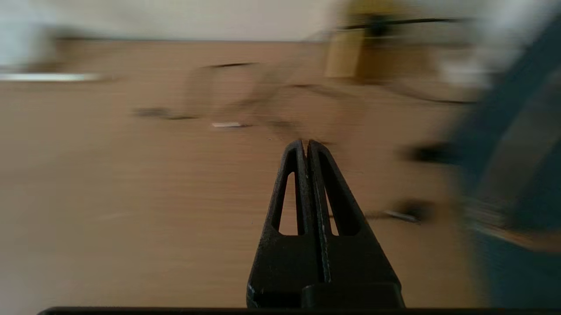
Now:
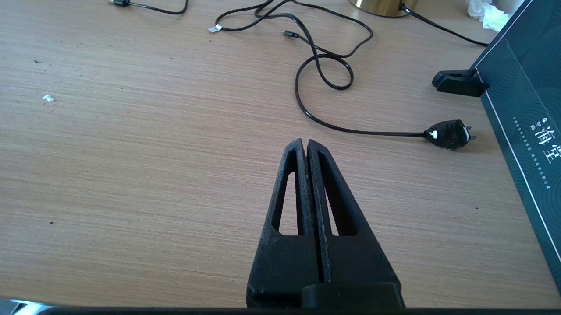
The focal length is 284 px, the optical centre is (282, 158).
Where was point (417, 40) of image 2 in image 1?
[394, 107]
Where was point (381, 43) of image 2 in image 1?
[362, 117]
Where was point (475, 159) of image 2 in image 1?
[436, 228]
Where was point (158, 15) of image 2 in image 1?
[177, 117]
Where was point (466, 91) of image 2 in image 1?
[434, 160]
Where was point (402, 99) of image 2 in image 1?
[378, 176]
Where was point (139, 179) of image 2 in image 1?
[185, 277]
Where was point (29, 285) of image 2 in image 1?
out of view
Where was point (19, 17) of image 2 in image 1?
[76, 138]
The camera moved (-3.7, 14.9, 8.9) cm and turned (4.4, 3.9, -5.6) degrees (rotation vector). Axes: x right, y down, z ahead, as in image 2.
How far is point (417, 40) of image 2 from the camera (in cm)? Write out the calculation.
Same point in image 1: (394, 107)
Lens distortion: small
Without the rotation = (394, 107) rotated by (-4.4, -3.9, 5.6) degrees = (375, 140)
Parallax in y = 140 − 40 = 100 px
Pixels from centre = 140 − 158 = -18 px
Depth = (focal length × move down − pixels from centre × move ahead) / parallax = (284 × 14.9 − (-18) × 8.9) / 100 = (4231.6 − (-160.2)) / 100 = 4391.8 / 100 = 43.9 cm
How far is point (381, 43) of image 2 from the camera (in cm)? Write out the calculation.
Same point in image 1: (362, 117)
Lens distortion: small
Without the rotation = (362, 117) rotated by (-4.4, -3.9, 5.6) degrees = (343, 146)
Parallax in y = 146 − 43 = 103 px
Pixels from centre = 146 − 158 = -12 px
Depth = (focal length × move down − pixels from centre × move ahead) / parallax = (284 × 14.9 − (-12) × 8.9) / 103 = (4231.6 − (-106.8)) / 103 = 4338.4 / 103 = 42.1 cm
